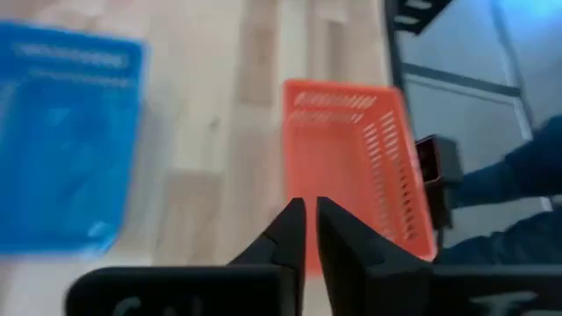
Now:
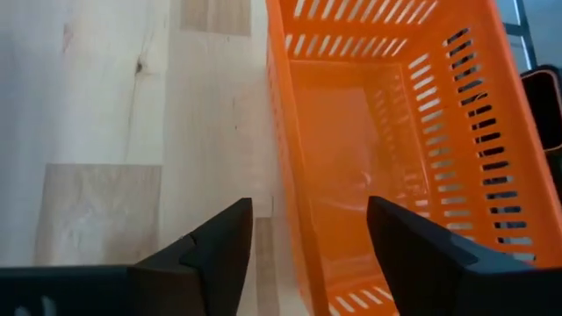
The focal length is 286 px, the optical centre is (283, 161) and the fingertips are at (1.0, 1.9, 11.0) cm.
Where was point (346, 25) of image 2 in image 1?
[326, 107]
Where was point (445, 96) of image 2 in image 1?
[382, 148]
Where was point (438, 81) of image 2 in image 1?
[379, 138]
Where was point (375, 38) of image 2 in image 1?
[343, 114]
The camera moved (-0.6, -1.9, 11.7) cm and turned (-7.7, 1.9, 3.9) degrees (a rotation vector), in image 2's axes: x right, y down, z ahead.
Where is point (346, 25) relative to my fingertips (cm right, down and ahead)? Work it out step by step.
Match in image 1: (326, 107)
Lens distortion: small
Without the rotation = (326, 107) rotated by (7.7, -1.9, -3.9) degrees = (312, 64)
Shift in y = 64 − 25 = 39 px
Pixels from centre = 64 − 161 = -97 px
Depth = (focal length × move down − pixels from centre × move ahead) ÷ shift = (286 × (-1.9) − (-97) × 11.7) ÷ 39 = (-543.4 − (-1134.9)) ÷ 39 = 591.5 ÷ 39 = 15.2 cm
Right of the camera = (x − centre x) × depth ÷ focal length = (346 − 283) × 15.2 ÷ 286 = 3.3 cm
Down from the camera = (y − centre y) × depth ÷ focal length = (25 − 161) × 15.2 ÷ 286 = -7.2 cm
From the fingertips = (right, down, depth) − fingertips = (3.3, -7.2, 15.2) − (1.0, 1.9, 11.0) = (2.3, -9.1, 4.2) cm
Between the fingers? no
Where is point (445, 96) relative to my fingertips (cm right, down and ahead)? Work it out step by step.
Match in image 1: (382, 148)
Lens distortion: small
Without the rotation = (382, 148) rotated by (7.7, -1.9, -3.9) degrees = (371, 103)
Shift in x = 371 − 445 = -74 px
Pixels from centre = 371 − 283 = 88 px
Depth = (focal length × move right − pixels from centre × move ahead) ÷ shift = (286 × (-0.6) − 88 × 11.7) ÷ (-74) = (-171.6 − 1029.6) ÷ (-74) = -1201.2 ÷ (-74) = 16.2 cm
Right of the camera = (x − centre x) × depth ÷ focal length = (445 − 283) × 16.2 ÷ 286 = 9.2 cm
Down from the camera = (y − centre y) × depth ÷ focal length = (96 − 161) × 16.2 ÷ 286 = -3.7 cm
From the fingertips = (right, down, depth) − fingertips = (9.2, -3.7, 16.2) − (1.0, 1.9, 11.0) = (8.2, -5.6, 5.2) cm
Between the fingers? no
